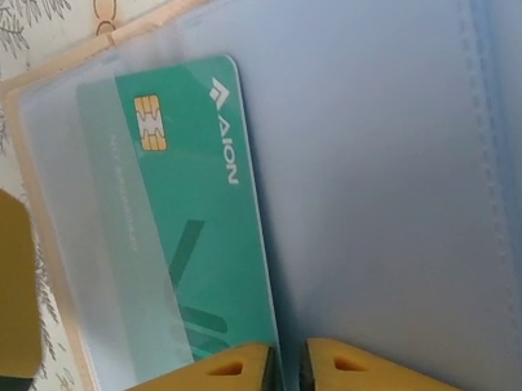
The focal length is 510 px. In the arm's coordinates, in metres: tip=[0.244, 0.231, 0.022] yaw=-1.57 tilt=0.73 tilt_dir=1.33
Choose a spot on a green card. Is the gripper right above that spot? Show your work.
Green card: pixel (187, 195)
Going straight down, the gripper lands at: (306, 352)
Error right in the image ~ -0.030 m
Error up in the image ~ 0.026 m
Image right, in the arm's axes = (cos(yaw), sin(yaw)) = (cos(-1.57), sin(-1.57)) = (0.001, -1.000)
Image up, in the arm's axes = (-sin(yaw), cos(yaw)) = (1.000, 0.001)
Move = error right * image right + error up * image up = -0.030 * (0.001, -1.000) + 0.026 * (1.000, 0.001) = (0.026, 0.030) m
New position = tip + move = (0.244, 0.231) + (0.026, 0.030) = (0.270, 0.261) m
Length of the move = sqrt(0.026**2 + 0.030**2) = 0.040 m
Lined up (within 0.02 m)? 0.040 >= 0.02, so no
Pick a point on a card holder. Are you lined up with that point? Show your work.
Card holder: pixel (388, 130)
Going straight down, the gripper lands at: (306, 352)
Error right in the image ~ 0.015 m
Error up in the image ~ 0.045 m
Image right, in the arm's axes = (cos(yaw), sin(yaw)) = (cos(-1.57), sin(-1.57)) = (0.001, -1.000)
Image up, in the arm's axes = (-sin(yaw), cos(yaw)) = (1.000, 0.001)
Move = error right * image right + error up * image up = 0.015 * (0.001, -1.000) + 0.045 * (1.000, 0.001) = (0.045, -0.015) m
New position = tip + move = (0.244, 0.231) + (0.045, -0.015) = (0.289, 0.216) m
Length of the move = sqrt(0.045**2 + (-0.015)**2) = 0.047 m
Lined up (within 0.02 m)? 0.047 >= 0.02, so no
